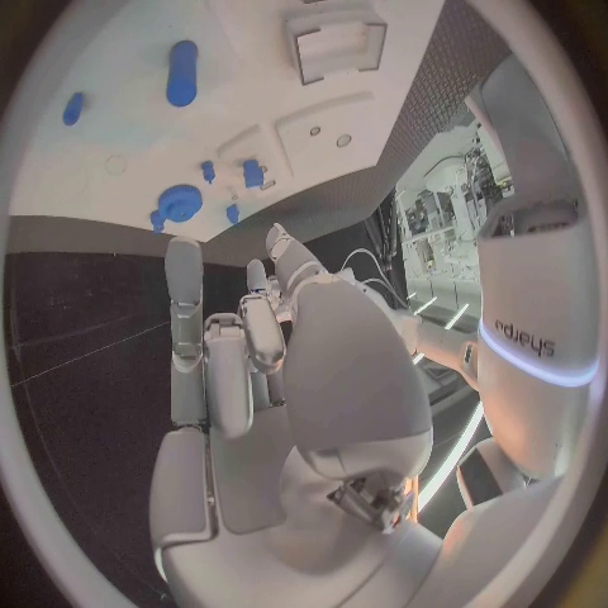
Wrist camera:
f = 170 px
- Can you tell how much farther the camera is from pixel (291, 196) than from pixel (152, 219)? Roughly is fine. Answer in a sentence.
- I'd say 139mm.
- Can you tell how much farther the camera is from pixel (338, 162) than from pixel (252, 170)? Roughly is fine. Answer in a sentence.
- I'd say 63mm.
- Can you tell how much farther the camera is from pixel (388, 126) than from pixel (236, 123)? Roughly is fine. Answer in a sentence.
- I'd say 41mm.
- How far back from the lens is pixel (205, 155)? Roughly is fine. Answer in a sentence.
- Pixel (205, 155) sits about 145mm away.
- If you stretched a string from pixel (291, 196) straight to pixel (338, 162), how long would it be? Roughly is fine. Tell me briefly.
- 112mm or so.
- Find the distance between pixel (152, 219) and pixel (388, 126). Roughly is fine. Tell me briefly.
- About 346mm apart.
